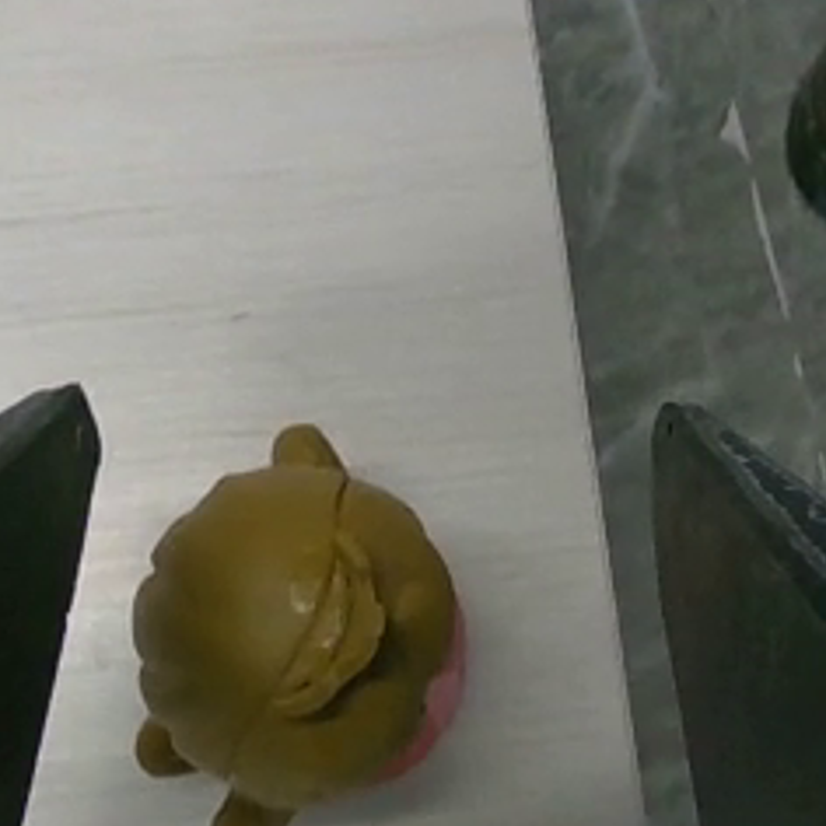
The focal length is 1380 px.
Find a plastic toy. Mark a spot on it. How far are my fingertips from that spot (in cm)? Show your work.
Where the fingertips would meet: at (367, 427), depth ≈ 14.9 cm
Plastic toy: at (299, 631), depth ≈ 13.4 cm
Ahead = object depth - fingertip depth = 13.4 - 14.9 = -1.5 cm
Right of the fingertips ≈ -0.6 cm
Down from the fingertips ≈ 1.8 cm
Straight-line distance = sqrt(ahead^2 + right^2 + down^2) = sqrt((-1.5)^2 + (-0.6)^2 + 1.8^2) = 2.4 cm
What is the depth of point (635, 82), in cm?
59.7
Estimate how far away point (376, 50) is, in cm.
21.4
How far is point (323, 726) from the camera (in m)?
0.14
